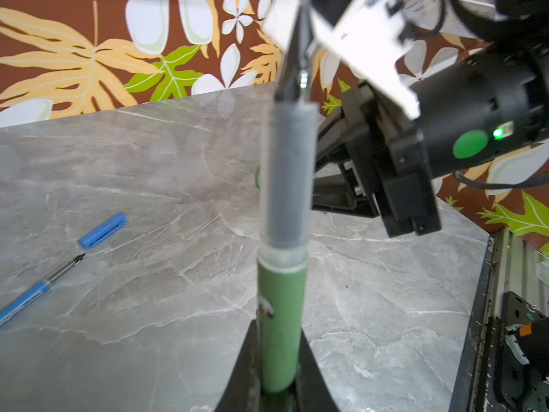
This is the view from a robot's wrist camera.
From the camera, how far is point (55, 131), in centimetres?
39
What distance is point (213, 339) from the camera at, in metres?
0.26
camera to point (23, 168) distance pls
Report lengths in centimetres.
33
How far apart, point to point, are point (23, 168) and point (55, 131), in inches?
4
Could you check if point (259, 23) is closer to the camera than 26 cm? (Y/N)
N
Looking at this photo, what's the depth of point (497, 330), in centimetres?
36
